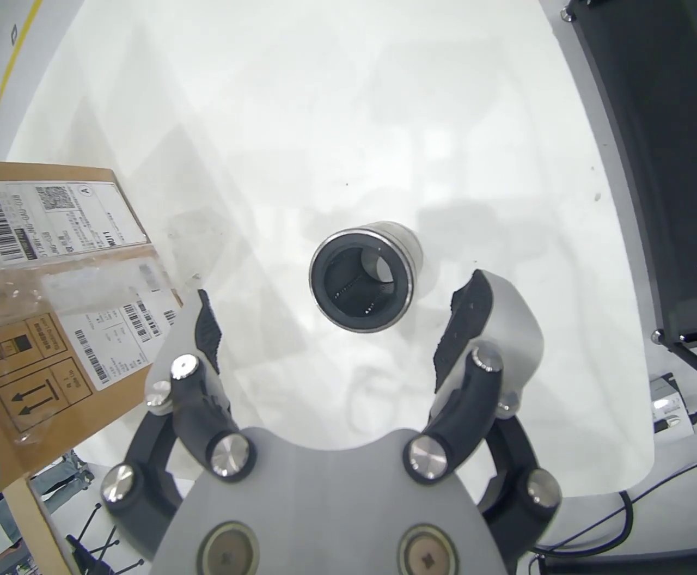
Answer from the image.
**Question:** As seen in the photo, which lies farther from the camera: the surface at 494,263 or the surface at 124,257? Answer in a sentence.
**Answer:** Checking the surface at 494,263 against the surface at 124,257, the farther from the camera turns out to be the surface at 124,257.

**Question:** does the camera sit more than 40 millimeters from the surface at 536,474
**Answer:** Yes.

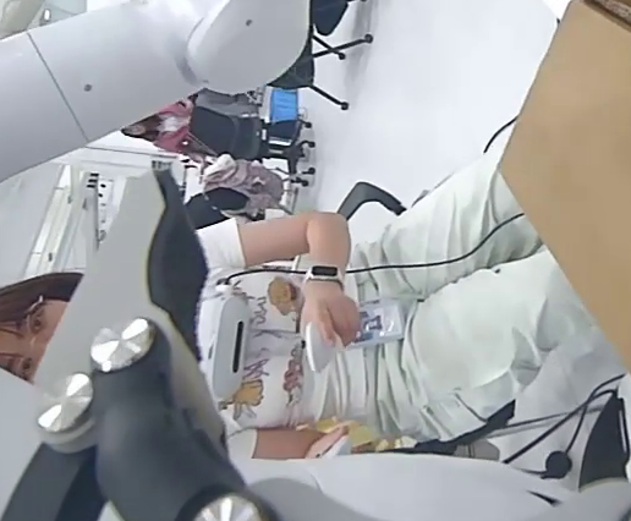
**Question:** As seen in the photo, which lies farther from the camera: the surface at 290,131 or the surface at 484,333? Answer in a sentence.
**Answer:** Checking the surface at 290,131 against the surface at 484,333, the farther from the camera turns out to be the surface at 290,131.

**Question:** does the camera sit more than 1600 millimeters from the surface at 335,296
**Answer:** No.

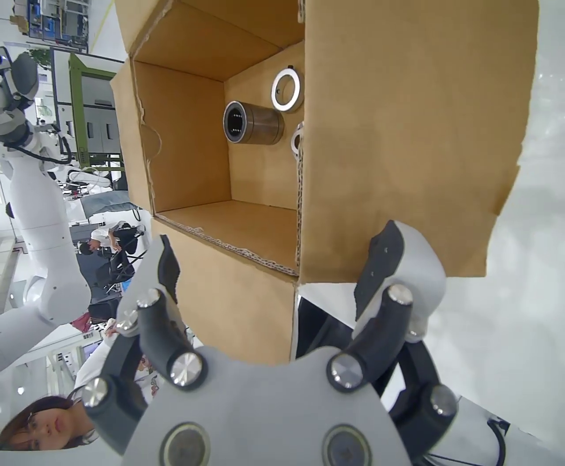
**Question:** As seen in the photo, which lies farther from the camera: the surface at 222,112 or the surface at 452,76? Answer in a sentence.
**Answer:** Checking the surface at 222,112 against the surface at 452,76, the farther from the camera turns out to be the surface at 222,112.

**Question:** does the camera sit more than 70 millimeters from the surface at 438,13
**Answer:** Yes.

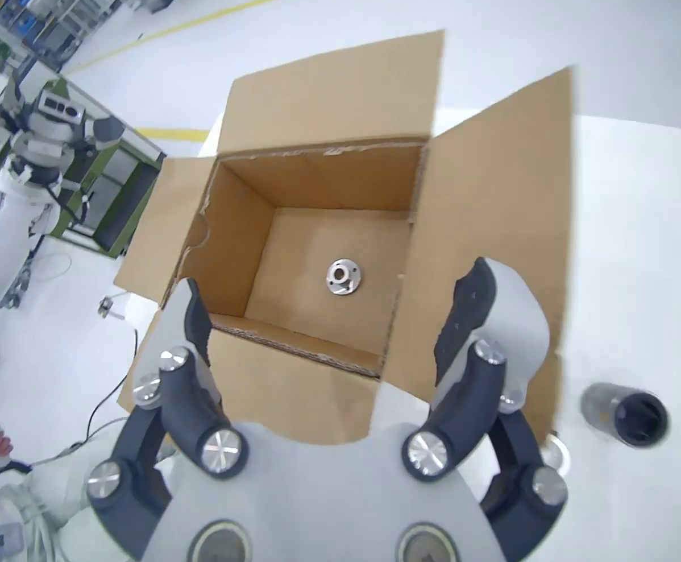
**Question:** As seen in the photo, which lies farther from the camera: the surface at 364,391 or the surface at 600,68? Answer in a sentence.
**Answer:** Checking the surface at 364,391 against the surface at 600,68, the farther from the camera turns out to be the surface at 600,68.

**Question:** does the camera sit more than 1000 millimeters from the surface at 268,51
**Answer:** Yes.

